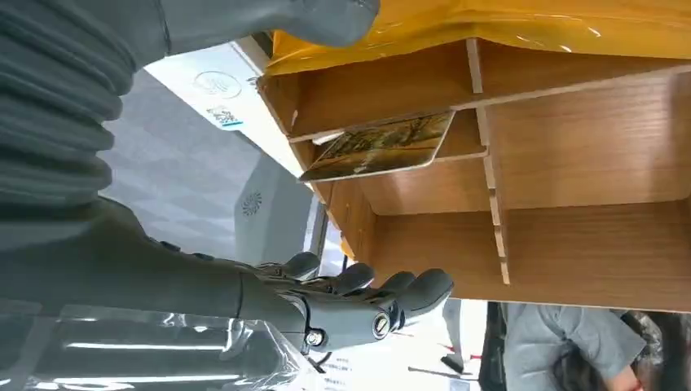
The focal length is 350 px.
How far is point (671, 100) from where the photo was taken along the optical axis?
16.3cm

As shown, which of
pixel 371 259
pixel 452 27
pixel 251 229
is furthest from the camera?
pixel 251 229

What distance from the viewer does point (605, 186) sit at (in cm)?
20.6

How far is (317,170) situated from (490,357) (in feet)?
3.099

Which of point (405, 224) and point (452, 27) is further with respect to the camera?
point (405, 224)

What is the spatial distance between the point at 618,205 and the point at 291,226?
1.104 m

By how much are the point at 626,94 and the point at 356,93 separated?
129mm

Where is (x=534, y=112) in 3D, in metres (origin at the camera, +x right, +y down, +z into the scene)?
(0.099, -0.045, 0.185)

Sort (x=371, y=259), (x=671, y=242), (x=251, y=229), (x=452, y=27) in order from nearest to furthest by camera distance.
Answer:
(x=452, y=27) → (x=671, y=242) → (x=371, y=259) → (x=251, y=229)

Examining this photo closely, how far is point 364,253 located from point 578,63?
0.174 metres

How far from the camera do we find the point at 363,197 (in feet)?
0.873

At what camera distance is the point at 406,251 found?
260 mm

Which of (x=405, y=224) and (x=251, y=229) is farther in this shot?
(x=251, y=229)

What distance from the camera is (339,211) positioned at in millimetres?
232

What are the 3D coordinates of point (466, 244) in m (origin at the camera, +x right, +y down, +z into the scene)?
(0.083, 0.032, 0.242)

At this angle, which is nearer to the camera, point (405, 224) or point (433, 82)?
point (433, 82)

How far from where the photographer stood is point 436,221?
0.259m

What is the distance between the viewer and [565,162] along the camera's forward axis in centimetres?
20.2

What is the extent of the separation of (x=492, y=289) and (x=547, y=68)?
0.139 metres

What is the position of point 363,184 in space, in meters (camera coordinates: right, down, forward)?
(0.013, -0.010, 0.261)

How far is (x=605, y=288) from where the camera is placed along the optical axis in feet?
0.647

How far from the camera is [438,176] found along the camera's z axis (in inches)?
9.27

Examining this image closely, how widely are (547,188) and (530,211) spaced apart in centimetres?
2.1
